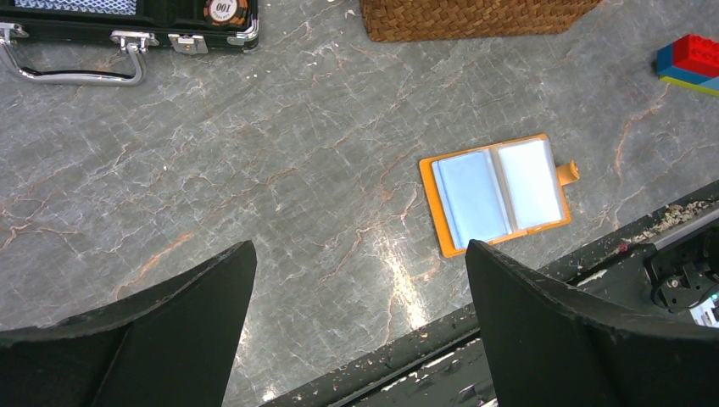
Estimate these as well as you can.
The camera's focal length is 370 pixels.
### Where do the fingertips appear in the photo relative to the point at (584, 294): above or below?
The fingertips appear above the point at (584, 294) in the photo.

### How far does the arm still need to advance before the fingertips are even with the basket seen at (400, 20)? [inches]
That'd be 10.8in.

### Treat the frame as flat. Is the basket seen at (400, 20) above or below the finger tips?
In the frame, the basket seen at (400, 20) is above the finger tips.

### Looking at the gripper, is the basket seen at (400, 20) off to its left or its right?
right

